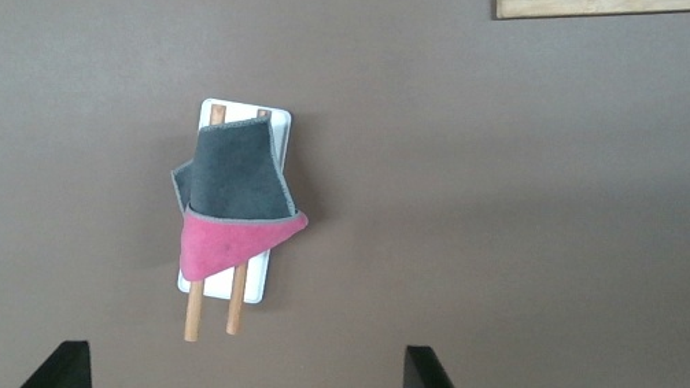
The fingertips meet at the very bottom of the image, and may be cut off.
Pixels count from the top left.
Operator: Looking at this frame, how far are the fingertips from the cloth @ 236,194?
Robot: roughly 36.0 cm
